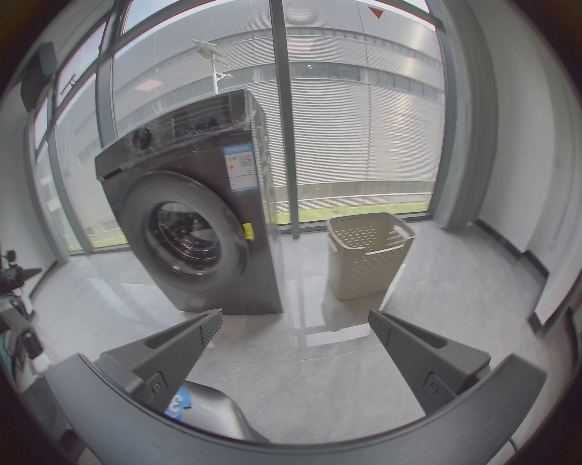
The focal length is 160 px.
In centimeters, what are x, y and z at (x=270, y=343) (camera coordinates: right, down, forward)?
(-9.0, 47.4, 57.9)

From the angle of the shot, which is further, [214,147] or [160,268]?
[160,268]

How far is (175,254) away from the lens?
0.522 metres

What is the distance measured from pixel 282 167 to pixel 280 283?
76.4cm

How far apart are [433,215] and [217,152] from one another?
1.920 meters

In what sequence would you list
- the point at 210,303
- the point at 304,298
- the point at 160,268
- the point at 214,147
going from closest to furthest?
1. the point at 214,147
2. the point at 160,268
3. the point at 210,303
4. the point at 304,298

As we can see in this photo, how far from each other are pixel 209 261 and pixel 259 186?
0.348m

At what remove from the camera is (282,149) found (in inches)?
38.33

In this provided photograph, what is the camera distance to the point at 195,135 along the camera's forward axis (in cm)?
28.7

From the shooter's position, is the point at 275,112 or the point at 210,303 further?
the point at 275,112

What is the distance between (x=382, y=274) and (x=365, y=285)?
0.096 m

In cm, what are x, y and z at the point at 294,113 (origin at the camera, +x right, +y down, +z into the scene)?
(1.7, -74.7, 84.9)

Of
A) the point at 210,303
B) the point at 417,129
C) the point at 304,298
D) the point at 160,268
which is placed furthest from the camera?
the point at 417,129

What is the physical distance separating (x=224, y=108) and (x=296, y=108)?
2.558 ft

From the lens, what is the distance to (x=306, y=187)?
3.785ft

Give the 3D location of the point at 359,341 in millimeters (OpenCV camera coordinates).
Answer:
(283, 463, 546)

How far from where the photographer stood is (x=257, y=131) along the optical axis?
347 millimetres

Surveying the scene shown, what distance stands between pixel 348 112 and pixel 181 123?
1016 millimetres

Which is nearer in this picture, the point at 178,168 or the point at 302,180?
the point at 178,168

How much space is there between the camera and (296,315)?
691mm

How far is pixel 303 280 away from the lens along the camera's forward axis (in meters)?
0.879

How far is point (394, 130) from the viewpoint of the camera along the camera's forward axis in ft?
3.021

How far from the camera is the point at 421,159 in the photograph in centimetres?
105.1
